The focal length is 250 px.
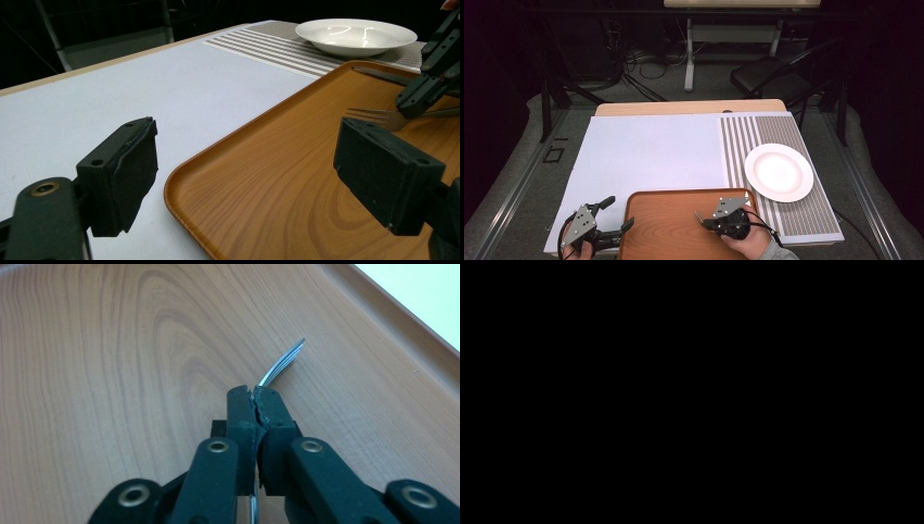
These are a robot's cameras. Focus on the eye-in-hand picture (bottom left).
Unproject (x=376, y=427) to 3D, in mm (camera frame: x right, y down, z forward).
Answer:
(73, 16, 124)

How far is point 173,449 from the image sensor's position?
0.416 ft

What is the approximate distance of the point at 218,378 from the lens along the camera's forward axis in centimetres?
14.3

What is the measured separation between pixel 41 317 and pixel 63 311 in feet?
0.05

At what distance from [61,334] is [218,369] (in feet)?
0.37

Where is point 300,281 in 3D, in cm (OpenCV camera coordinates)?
(4.9, -7.9, 17.5)

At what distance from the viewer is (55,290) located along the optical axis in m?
0.19

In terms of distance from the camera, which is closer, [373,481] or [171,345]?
[373,481]

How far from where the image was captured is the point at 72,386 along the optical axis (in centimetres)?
14.9

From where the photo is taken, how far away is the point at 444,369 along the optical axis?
13.3 centimetres

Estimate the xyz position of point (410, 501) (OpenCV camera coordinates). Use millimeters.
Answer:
(38, 23, 53)

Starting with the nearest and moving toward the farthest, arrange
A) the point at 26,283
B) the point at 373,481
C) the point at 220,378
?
the point at 373,481
the point at 220,378
the point at 26,283

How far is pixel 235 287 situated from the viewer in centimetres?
17.7

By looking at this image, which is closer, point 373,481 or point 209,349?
point 373,481

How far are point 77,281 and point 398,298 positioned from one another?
0.767ft

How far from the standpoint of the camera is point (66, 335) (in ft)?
0.55

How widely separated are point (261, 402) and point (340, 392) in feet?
0.22

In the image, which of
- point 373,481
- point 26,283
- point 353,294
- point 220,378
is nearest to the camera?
point 373,481

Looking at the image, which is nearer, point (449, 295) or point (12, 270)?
point (449, 295)

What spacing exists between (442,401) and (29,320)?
0.856ft

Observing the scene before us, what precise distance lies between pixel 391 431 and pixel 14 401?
208 millimetres

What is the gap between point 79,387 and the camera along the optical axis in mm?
148

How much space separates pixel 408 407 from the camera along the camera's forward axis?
12.8cm
